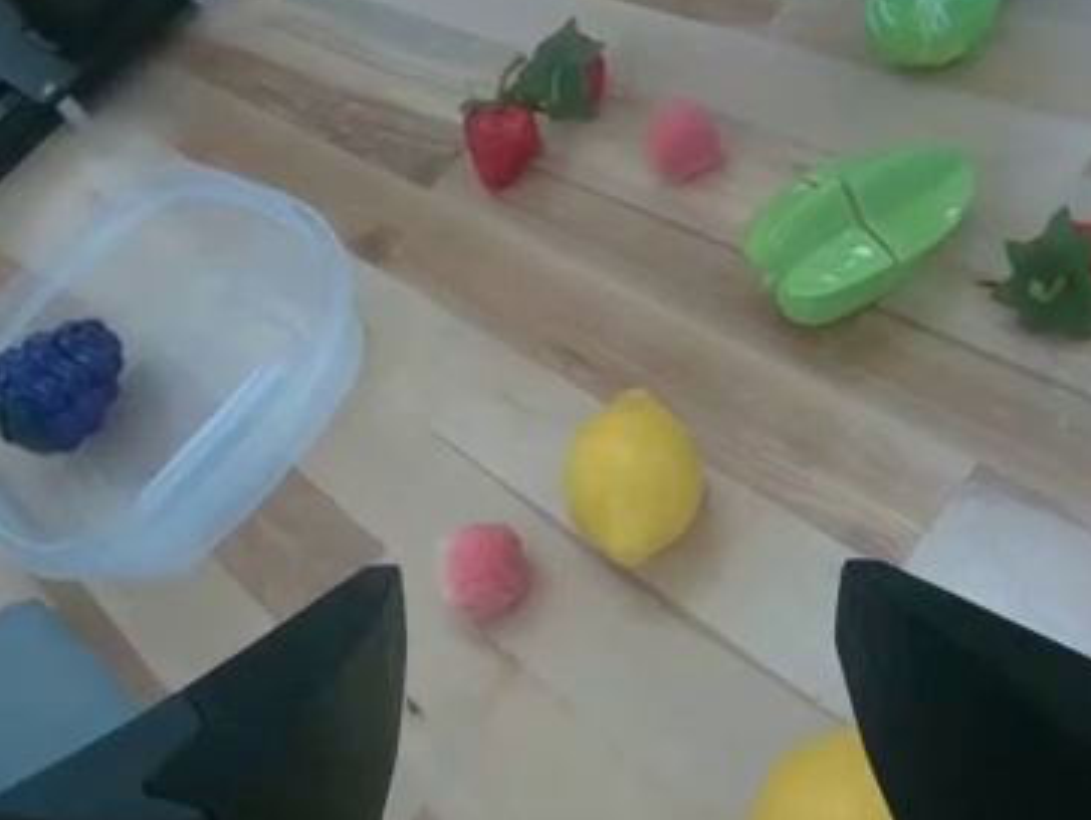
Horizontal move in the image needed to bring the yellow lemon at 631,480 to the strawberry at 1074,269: right.
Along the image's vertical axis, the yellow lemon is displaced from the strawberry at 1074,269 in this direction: down.
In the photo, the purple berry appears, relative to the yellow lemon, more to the left.
